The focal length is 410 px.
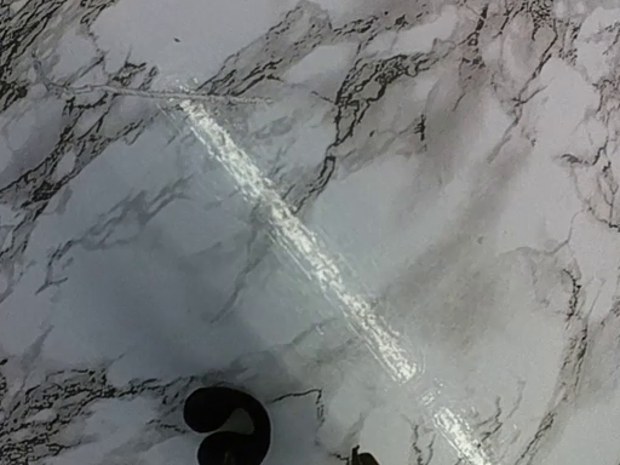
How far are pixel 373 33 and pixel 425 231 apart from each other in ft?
0.206

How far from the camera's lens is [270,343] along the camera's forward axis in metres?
0.110

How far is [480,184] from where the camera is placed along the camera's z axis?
12.1cm

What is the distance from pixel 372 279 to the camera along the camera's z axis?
11.5 cm

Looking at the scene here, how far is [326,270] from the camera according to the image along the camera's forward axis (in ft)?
0.369

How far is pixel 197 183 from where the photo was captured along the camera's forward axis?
107 mm

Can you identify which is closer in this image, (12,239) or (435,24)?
(12,239)

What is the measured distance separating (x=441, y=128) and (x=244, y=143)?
0.059 meters

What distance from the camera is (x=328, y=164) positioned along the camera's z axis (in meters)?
0.113

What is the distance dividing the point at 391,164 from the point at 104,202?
8.2cm

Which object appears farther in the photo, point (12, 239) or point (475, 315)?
point (475, 315)

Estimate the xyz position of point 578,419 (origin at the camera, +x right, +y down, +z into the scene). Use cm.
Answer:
(11.1, 7.4, 13.0)

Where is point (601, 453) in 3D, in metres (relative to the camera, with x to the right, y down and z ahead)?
(0.134, 0.096, 0.134)

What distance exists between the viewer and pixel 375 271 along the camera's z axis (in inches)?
4.53

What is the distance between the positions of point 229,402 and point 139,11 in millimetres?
118

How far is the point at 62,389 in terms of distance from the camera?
0.325 ft

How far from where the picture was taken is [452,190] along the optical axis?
119 mm

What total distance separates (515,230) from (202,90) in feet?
0.346

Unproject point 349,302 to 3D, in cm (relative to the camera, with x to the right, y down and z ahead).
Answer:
(1.1, 1.9, 11.4)

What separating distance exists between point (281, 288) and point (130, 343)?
4.5 centimetres
